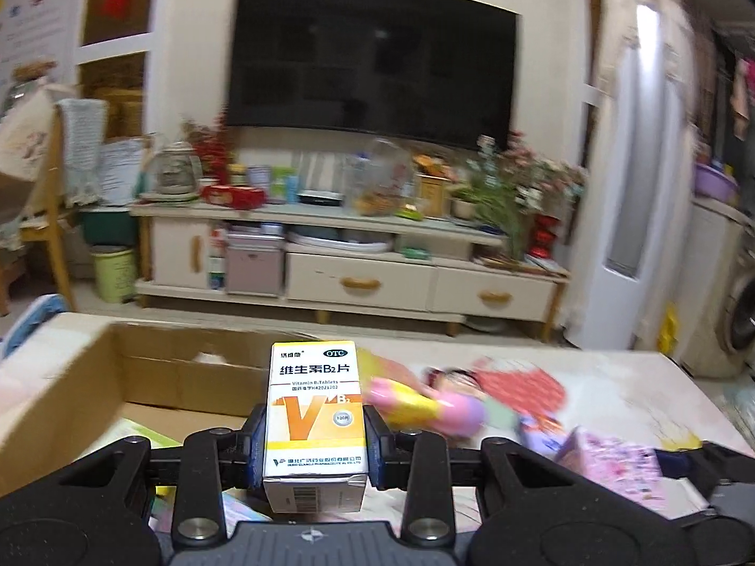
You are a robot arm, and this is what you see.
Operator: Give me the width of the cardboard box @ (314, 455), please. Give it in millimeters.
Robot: From the image, the width of the cardboard box @ (314, 455) is estimated at 32 mm.
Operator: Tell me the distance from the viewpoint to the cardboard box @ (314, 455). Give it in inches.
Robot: The cardboard box @ (314, 455) has a depth from the camera of 4.7 in.
